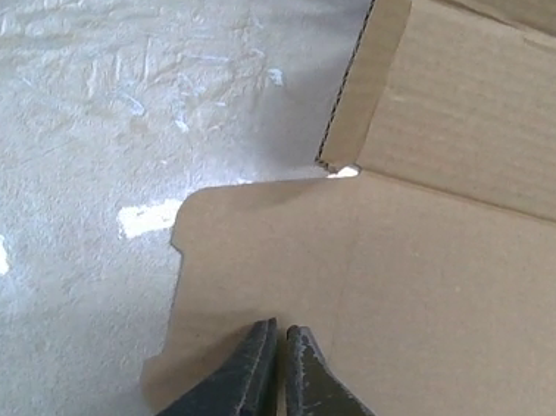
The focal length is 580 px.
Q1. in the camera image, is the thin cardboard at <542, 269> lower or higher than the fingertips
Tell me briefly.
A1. In the camera image, the thin cardboard at <542, 269> appears higher than the fingertips.

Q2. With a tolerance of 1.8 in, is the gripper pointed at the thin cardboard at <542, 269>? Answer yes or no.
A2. No.

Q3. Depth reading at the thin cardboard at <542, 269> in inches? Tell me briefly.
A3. Approximately 7.0 in.

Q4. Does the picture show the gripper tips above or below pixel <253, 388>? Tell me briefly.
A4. The gripper tips appear above pixel <253, 388> in the picture.

